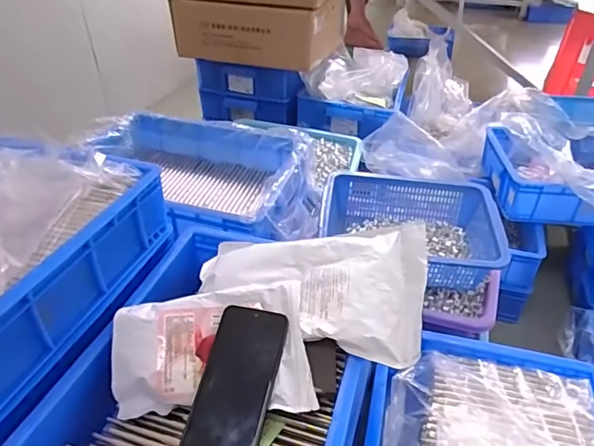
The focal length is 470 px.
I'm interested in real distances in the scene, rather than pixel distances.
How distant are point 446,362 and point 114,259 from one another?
0.467 metres

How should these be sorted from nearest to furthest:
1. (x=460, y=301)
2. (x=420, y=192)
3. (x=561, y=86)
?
(x=460, y=301) < (x=420, y=192) < (x=561, y=86)

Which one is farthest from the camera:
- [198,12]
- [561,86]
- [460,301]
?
[561,86]

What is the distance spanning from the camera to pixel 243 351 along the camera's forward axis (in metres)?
0.520

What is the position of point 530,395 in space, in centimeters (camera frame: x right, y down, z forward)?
(30.8, 22.8, 60.8)

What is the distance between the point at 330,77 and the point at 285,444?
42.53 inches

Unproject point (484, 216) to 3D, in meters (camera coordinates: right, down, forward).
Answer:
(0.343, -0.011, 0.845)

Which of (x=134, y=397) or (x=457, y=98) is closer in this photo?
(x=134, y=397)

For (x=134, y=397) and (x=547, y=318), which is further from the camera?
(x=547, y=318)

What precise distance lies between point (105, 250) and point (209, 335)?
0.580 feet

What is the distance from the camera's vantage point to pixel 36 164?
0.547 meters

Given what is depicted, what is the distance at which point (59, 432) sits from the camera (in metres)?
0.494

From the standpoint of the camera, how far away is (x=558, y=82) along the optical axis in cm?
195.2

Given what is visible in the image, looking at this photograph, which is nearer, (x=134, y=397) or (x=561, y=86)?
(x=134, y=397)

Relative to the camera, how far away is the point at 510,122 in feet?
3.970

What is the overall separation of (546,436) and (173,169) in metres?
0.827

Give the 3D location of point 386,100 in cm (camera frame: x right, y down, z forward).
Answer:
(27.1, -37.0, 141.7)

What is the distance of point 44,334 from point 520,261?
35.65 inches

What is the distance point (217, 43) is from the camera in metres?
1.285

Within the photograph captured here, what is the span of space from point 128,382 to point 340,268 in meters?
0.269

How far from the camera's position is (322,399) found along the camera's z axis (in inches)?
19.82

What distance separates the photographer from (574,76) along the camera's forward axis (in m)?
1.848

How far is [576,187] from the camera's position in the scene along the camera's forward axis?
3.089ft
